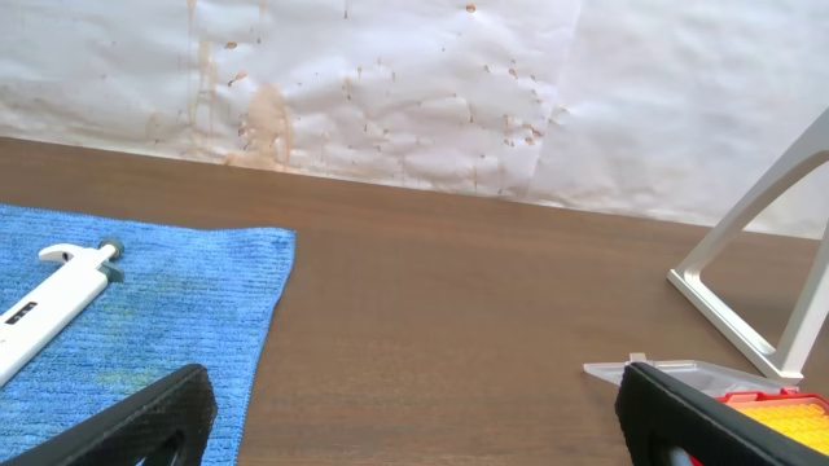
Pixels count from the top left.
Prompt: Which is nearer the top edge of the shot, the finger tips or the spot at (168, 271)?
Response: The spot at (168, 271) is closer to the top edge than the finger tips.

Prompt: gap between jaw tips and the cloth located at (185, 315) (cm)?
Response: Around 28.2 centimetres to the cloth located at (185, 315).

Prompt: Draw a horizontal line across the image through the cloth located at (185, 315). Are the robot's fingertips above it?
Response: No.

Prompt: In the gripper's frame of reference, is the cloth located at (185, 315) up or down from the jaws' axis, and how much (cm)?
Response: The TCP, moving up or down in the gripper frame to center on the cloth located at (185, 315), needs to go 12.5 centimetres down.

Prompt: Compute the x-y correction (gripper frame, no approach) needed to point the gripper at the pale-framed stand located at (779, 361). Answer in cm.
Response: The gripper should go 32.4 centimetres right and 19.8 centimetres down.

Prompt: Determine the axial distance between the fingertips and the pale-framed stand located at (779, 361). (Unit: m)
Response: Looks like 0.236 metres.

